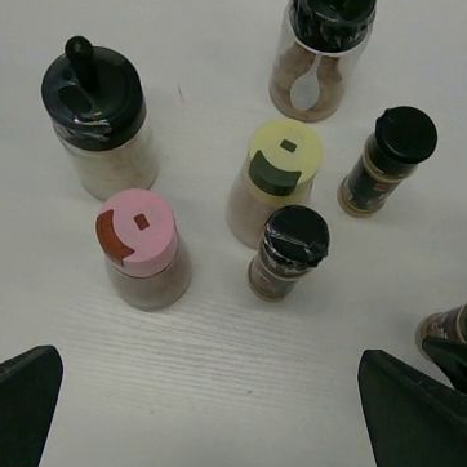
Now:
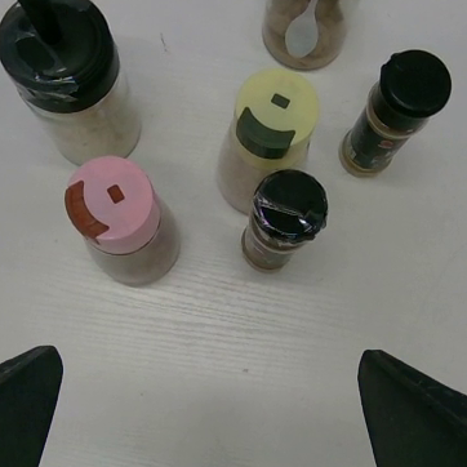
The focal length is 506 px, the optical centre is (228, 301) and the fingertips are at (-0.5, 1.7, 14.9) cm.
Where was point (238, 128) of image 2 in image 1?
[250, 168]
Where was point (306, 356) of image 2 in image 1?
[307, 380]
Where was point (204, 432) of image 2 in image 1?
[209, 450]
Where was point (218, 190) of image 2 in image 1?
[227, 225]
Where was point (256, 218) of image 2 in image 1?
[265, 246]
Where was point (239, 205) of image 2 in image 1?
[246, 239]
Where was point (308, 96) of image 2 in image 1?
[313, 142]
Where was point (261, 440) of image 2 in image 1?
[263, 459]
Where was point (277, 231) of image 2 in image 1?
[284, 259]
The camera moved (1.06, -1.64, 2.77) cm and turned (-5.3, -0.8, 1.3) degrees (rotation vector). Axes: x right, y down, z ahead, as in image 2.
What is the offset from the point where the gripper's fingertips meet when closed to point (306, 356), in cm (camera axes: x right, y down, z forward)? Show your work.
In image 1: (307, 380)
Lens distortion: small
Without the rotation = (307, 380) rotated by (5.3, 0.8, -1.3) degrees = (315, 331)
Disparity in y = 331 − 356 = -25 px
Pixels from centre = 331 − 301 = 30 px
Depth = (focal length × move down − pixels from centre × move ahead) / disparity = (506 × (-1.64) − 30 × 2.77) / (-25) = (-829.84 − 83.1) / (-25) = -912.94 / (-25) = 36.5 cm
Right of the camera = (x − centre x) × depth / focal length = (306 − 228) × 36.5 / 506 = 5.6 cm
Down from the camera = (y − centre y) × depth / focal length = (356 − 301) × 36.5 / 506 = 4.0 cm
From the fingertips = (right, down, depth) − fingertips = (5.6, 4.0, 36.5) − (-0.5, 1.7, 14.9) = (6.1, 2.3, 21.6) cm
Would closing now pinch that exact spot? no
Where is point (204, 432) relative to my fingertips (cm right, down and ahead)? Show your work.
In image 1: (209, 450)
Lens distortion: small
Without the rotation = (209, 450) rotated by (5.3, 0.8, -1.3) degrees = (219, 401)
Disparity in y = 401 − 432 = -31 px
Pixels from centre = 401 − 301 = 100 px
Depth = (focal length × move down − pixels from centre × move ahead) / disparity = (506 × (-1.64) − 100 × 2.77) / (-31) = (-829.84 − 277) / (-31) = -1106.84 / (-31) = 35.7 cm
Right of the camera = (x − centre x) × depth / focal length = (204 − 228) × 35.7 / 506 = -1.7 cm
Down from the camera = (y − centre y) × depth / focal length = (432 − 301) × 35.7 / 506 = 9.2 cm
From the fingertips = (right, down, depth) − fingertips = (-1.7, 9.2, 35.7) − (-0.5, 1.7, 14.9) = (-1.2, 7.5, 20.8) cm
Would closing now pinch that exact spot? no
